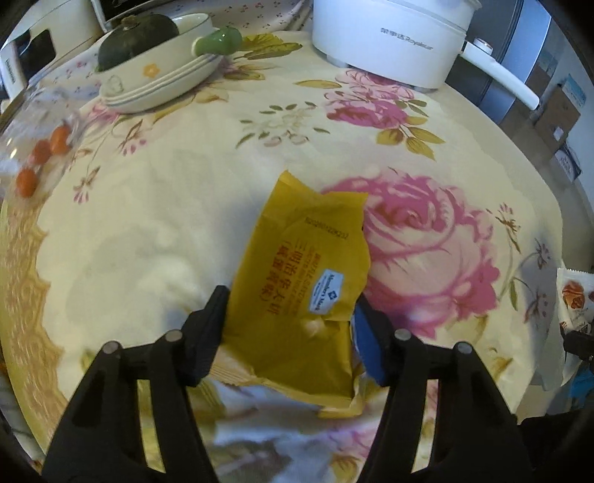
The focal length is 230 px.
camera range to the yellow wrapper @ [300, 297]: 11 cm
how much farther the spot at [287, 122] is than the spot at [173, 278]: 5 cm
nearer of the tablecloth @ [166, 208] and the spot at [169, 114]: the tablecloth @ [166, 208]
sensor-to-spot at [360, 400] distance: 9 cm
